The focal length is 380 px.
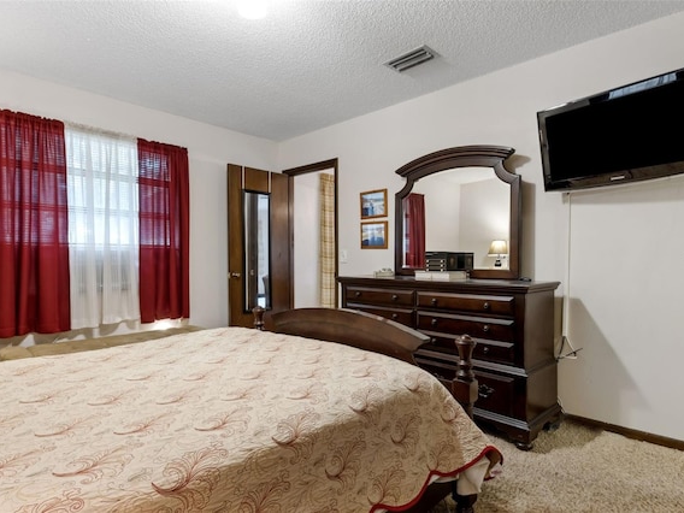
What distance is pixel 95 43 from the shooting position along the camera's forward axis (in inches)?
105

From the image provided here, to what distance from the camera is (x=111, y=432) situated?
1.02m

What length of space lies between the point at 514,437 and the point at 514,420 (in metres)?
0.10

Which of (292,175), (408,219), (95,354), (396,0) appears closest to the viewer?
(95,354)

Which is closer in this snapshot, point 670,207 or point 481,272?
point 670,207

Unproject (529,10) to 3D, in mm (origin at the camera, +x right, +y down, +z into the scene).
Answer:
(1140, -1498, 2338)

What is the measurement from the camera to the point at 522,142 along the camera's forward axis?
9.82 feet

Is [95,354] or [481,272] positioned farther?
[481,272]

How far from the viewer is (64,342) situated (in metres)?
3.05

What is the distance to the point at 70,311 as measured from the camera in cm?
328

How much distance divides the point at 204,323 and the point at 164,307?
54 cm

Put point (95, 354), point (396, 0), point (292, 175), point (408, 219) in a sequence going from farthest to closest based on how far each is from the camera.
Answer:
point (292, 175)
point (408, 219)
point (396, 0)
point (95, 354)

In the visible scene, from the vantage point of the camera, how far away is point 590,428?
8.71ft

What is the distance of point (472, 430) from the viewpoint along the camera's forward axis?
1521 millimetres

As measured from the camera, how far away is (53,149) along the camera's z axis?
10.4 feet

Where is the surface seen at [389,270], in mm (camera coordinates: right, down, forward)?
(453, 132, 3657)

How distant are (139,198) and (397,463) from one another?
11.2 ft

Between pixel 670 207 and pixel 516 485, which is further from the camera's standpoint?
pixel 670 207

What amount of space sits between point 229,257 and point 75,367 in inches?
108

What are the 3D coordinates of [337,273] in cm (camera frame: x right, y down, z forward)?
(-5, 20, 440)

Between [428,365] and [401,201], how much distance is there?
1.61 m

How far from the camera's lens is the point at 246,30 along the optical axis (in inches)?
98.6

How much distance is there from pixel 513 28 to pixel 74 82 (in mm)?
3475
